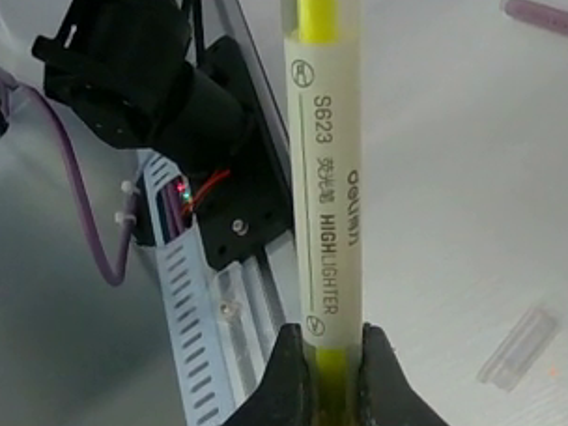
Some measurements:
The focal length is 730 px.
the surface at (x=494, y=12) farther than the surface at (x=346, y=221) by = 33.1 centimeters.
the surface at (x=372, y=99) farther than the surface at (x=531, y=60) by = 6.7 centimeters.
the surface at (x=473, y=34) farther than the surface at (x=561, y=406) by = 12.4 centimeters.
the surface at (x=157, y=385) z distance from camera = 48.5 centimeters.
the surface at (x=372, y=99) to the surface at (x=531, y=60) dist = 10.6 centimeters.
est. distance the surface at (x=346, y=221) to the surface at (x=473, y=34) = 36.7 centimeters.
